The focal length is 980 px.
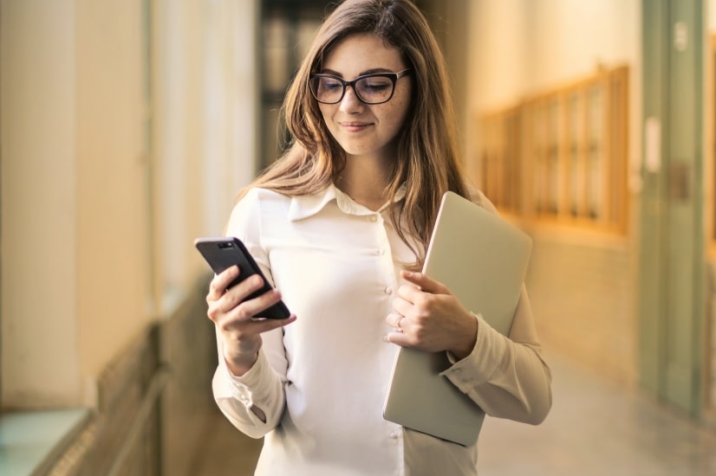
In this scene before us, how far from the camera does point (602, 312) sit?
9.03 m

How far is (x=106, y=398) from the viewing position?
296cm

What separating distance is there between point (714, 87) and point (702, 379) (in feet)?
6.40

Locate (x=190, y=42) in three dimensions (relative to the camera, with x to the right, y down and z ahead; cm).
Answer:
(-110, -128, 642)

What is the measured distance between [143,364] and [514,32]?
9688 mm

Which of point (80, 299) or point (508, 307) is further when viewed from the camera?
point (80, 299)

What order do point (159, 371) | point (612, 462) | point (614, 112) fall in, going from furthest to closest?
point (614, 112) > point (612, 462) > point (159, 371)

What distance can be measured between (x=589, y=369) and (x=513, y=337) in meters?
7.68

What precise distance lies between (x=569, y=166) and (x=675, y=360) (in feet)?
10.7

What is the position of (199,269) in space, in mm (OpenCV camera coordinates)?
(-1196, 239, 7390)

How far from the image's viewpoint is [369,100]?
172cm

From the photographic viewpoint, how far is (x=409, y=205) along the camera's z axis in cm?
176

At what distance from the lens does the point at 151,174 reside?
4536mm

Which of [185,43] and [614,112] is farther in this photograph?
[614,112]

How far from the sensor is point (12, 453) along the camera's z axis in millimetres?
2273

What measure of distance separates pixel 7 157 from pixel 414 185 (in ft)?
4.64

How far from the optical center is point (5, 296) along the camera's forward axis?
2.69 metres

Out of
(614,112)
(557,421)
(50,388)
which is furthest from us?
(614,112)

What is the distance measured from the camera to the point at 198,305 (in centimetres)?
684

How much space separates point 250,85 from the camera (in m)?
15.9

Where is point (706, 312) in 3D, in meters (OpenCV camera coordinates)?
(2.32, 0.50, 6.72)

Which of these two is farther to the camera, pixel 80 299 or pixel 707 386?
pixel 707 386

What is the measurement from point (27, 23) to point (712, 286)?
5.21m
